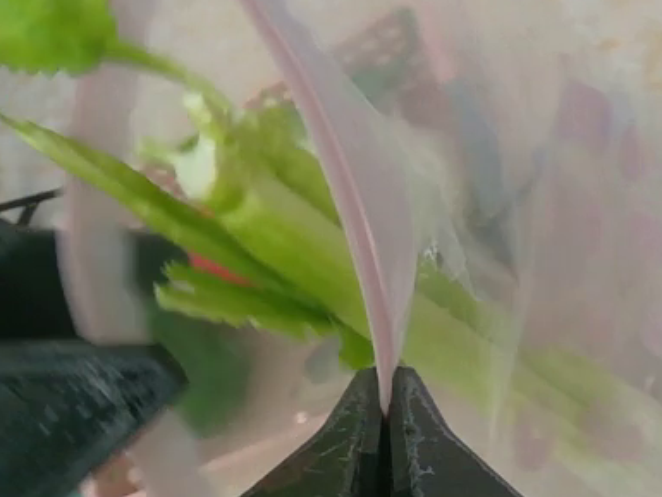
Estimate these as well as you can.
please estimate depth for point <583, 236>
About 407 mm.

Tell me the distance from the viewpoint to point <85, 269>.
It's 207 mm away.

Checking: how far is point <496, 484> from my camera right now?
It's 87 mm away.

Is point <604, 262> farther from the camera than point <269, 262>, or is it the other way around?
It's point <604, 262>.

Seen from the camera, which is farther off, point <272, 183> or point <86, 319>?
The farther one is point <86, 319>.

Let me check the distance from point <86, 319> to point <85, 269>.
That's roughly 14 mm.

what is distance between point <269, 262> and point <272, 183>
It's about 18 mm.

